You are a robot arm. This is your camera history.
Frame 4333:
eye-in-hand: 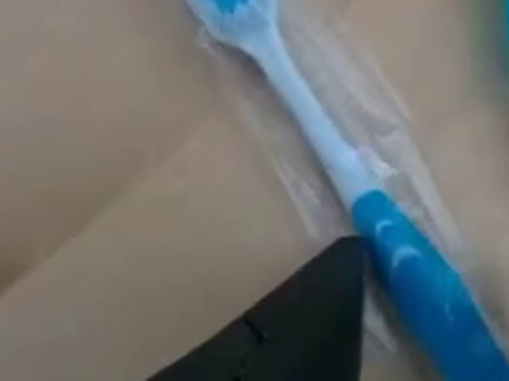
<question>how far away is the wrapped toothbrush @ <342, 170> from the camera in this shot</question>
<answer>10.3 centimetres</answer>
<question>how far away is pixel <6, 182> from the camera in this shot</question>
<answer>10.3 centimetres</answer>
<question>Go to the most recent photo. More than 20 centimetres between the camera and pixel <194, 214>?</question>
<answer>No</answer>
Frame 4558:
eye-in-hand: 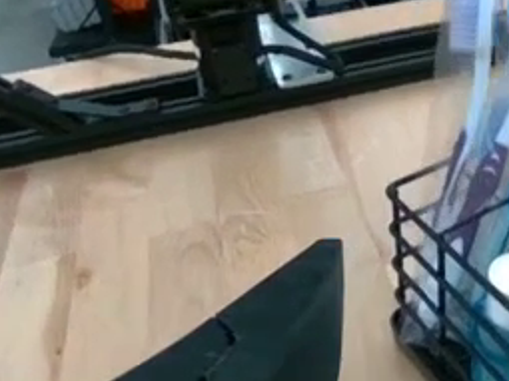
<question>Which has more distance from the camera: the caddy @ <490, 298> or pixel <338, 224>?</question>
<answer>Pixel <338, 224></answer>
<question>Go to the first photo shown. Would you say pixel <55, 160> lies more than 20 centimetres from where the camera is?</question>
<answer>No</answer>
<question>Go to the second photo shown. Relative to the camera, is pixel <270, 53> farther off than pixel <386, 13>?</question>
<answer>No</answer>
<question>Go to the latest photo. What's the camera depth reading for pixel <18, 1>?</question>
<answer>338.7 centimetres</answer>
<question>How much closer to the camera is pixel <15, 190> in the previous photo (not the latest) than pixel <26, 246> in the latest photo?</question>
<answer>36.9 centimetres</answer>
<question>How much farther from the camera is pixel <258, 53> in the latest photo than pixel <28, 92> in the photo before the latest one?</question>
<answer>43.7 centimetres</answer>
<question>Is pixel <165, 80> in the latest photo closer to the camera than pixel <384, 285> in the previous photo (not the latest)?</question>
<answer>No</answer>
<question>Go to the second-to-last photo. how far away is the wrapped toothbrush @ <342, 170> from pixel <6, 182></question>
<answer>5.0 centimetres</answer>
